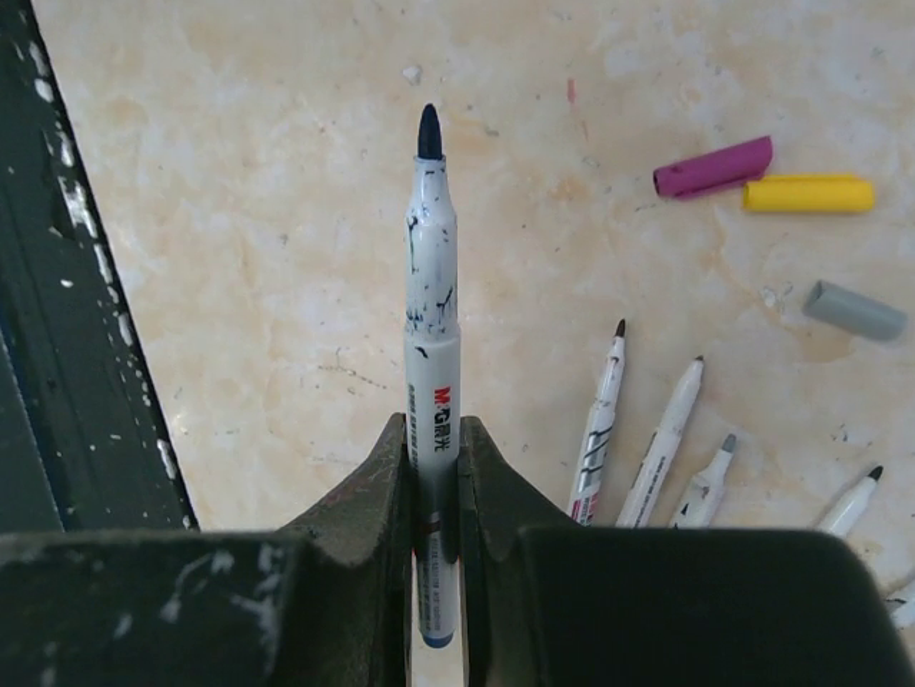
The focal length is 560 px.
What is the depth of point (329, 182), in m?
0.245
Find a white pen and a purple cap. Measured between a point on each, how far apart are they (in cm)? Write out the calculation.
White pen: at (665, 442), depth ≈ 21.1 cm
Purple cap: at (741, 163), depth ≈ 20.4 cm
Gap across the image ≈ 10.7 cm
Depth gap = 21.1 - 20.4 = 0.7 cm
Total distance = √(gap across the image² + depth gap²) = √(10.7² + 0.7²) = 10.7 cm
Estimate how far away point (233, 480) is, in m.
0.255
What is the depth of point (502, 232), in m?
0.231
